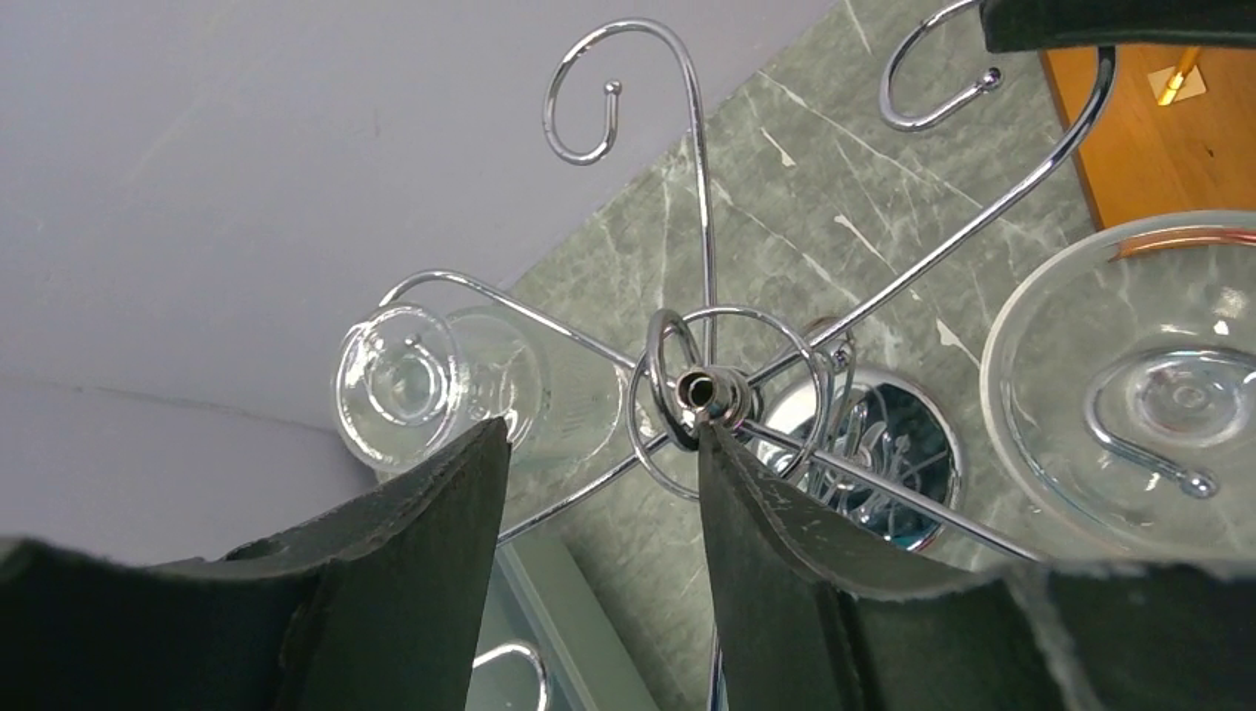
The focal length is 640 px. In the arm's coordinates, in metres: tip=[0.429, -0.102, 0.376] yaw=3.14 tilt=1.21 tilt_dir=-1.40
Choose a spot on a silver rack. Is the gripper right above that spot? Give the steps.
Silver rack: pixel (713, 391)
Where the gripper would land: (832, 512)
Gap right in the picture ~ 0.019 m, after correcting for the viewing angle (in raw pixels, the point is left of the landing spot)
Gap up in the picture ~ 0.015 m
Picture right, in the arm's axes = (cos(yaw), sin(yaw)) = (cos(3.14), sin(3.14)) = (-1.000, 0.002)
Picture up, in the arm's axes = (-sin(yaw), cos(yaw)) = (-0.002, -1.000)
Move = gap right * picture right + gap up * picture up = 0.019 * (-1.000, 0.002) + 0.015 * (-0.002, -1.000) = (-0.019, -0.015) m
Goal = tip + move = (0.429, -0.102) + (-0.019, -0.015) = (0.410, -0.117) m
Length of the move = sqrt((-0.019)**2 + (-0.015)**2) = 0.024 m
Lined up (within 0.02 m)? 0.024 >= 0.02, so no
